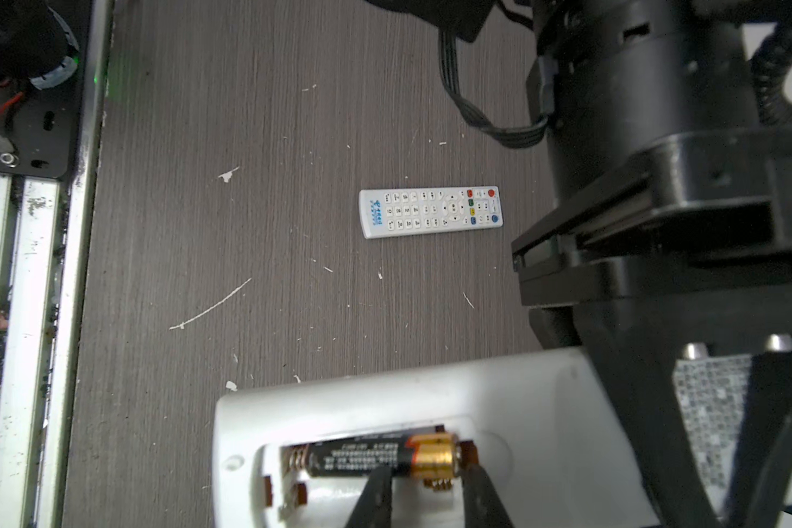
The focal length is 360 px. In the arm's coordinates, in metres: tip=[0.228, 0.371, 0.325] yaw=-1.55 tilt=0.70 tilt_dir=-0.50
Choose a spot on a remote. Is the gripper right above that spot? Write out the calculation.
Remote: pixel (409, 211)
Spot straight below the gripper: (424, 481)
Gap right in the picture ~ 0.098 m (measured in the arm's xy plane; from this camera angle, the point appears left of the landing spot)
Gap up in the picture ~ 0.157 m
Picture right, in the arm's axes = (cos(yaw), sin(yaw)) = (cos(-1.55), sin(-1.55)) = (0.021, -1.000)
Picture up, in the arm's axes = (-sin(yaw), cos(yaw)) = (1.000, 0.021)
Move = gap right * picture right + gap up * picture up = 0.098 * (0.021, -1.000) + 0.157 * (1.000, 0.021) = (0.159, -0.095) m
Goal = tip + move = (0.228, 0.371) + (0.159, -0.095) = (0.387, 0.276) m
Distance to move = sqrt(0.159**2 + (-0.095)**2) = 0.185 m
Lined up (within 0.02 m)? 0.185 >= 0.02, so no
